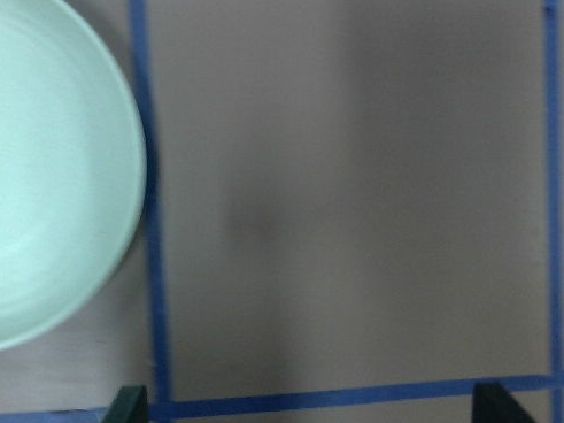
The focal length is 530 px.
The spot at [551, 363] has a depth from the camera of 13.3 in.
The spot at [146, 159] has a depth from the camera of 11.7 in.
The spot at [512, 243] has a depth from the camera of 13.0 in.
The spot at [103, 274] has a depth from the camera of 11.0 in.
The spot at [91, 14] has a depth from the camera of 11.4 in.
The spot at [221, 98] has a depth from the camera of 11.9 in.
